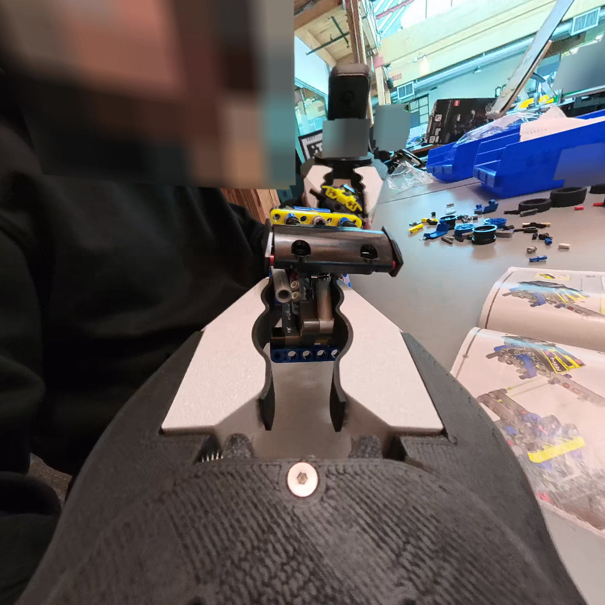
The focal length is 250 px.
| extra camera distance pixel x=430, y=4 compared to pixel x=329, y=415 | 419.9 centimeters |
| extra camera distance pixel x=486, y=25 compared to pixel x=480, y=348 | 406.2 centimeters |
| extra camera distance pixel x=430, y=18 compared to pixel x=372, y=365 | 439.3 centimeters |
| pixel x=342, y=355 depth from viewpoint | 8.3 centimeters |
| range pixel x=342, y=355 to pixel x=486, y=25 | 696.7 centimeters |
